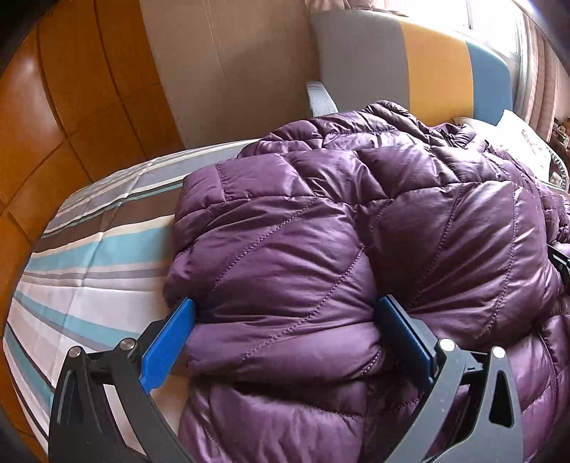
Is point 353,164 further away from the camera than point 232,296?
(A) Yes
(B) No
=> A
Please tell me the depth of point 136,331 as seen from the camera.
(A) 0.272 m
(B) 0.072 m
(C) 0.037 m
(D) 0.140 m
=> D
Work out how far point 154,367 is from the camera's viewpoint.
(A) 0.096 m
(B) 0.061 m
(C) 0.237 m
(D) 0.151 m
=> B
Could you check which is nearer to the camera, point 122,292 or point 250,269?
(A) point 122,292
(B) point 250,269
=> B
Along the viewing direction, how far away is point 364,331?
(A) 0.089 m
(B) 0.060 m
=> A
